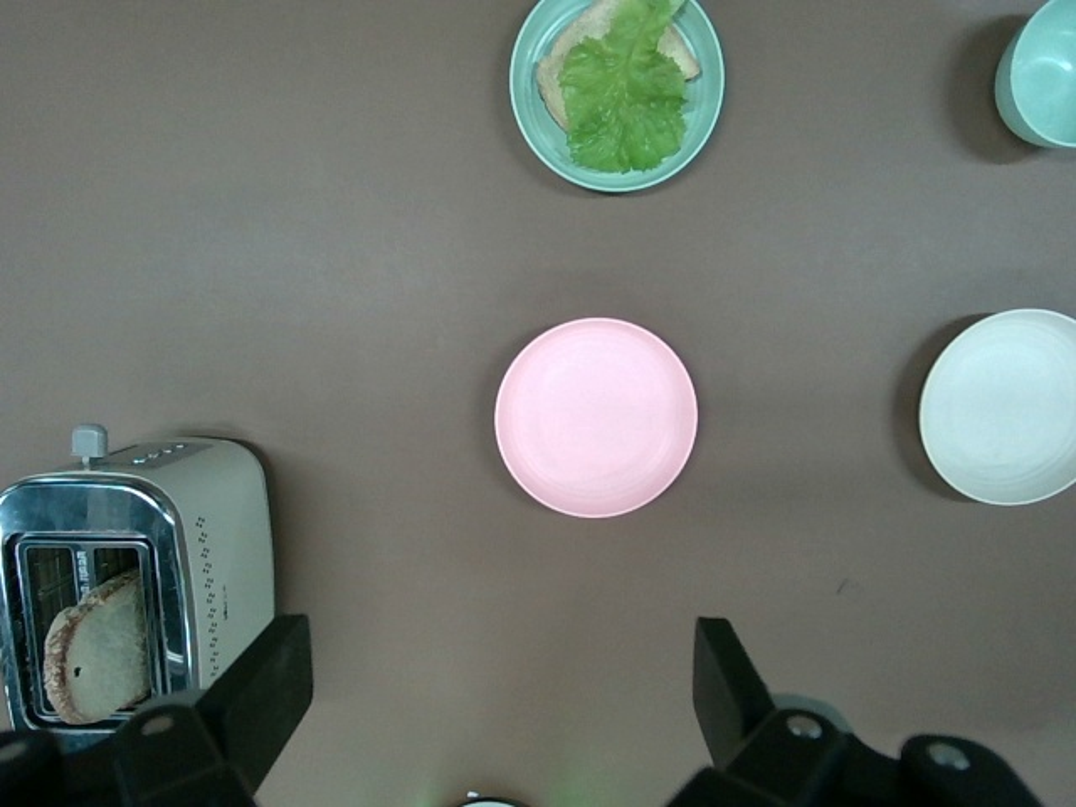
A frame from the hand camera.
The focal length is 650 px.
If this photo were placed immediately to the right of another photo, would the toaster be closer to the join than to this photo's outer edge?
yes
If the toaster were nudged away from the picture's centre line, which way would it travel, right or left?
left
